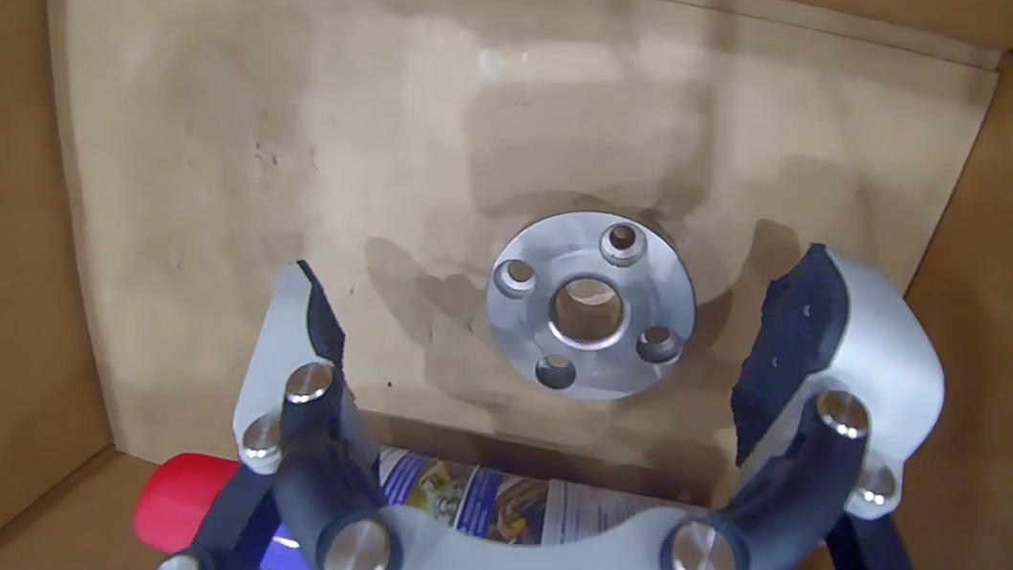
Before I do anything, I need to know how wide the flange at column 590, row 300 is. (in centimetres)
5.4
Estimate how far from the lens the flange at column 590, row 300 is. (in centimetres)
12.9
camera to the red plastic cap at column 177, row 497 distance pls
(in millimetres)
139
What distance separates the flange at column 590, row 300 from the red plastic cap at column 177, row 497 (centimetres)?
14.6
